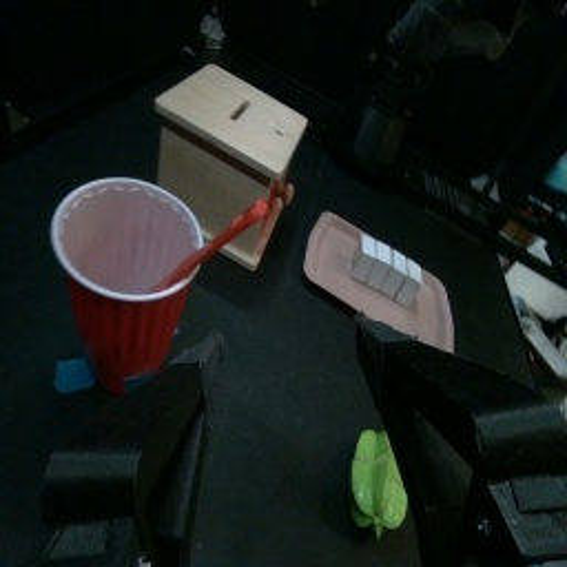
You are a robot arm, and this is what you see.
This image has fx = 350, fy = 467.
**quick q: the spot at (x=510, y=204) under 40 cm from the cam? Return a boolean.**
False

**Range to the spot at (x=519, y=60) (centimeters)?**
77.8

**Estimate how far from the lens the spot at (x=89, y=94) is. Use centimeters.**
51.8

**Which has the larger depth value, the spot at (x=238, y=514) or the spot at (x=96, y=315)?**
spot at (x=238, y=514)

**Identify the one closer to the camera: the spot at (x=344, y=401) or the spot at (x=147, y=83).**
spot at (x=344, y=401)

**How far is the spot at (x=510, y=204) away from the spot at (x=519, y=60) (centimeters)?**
27.7

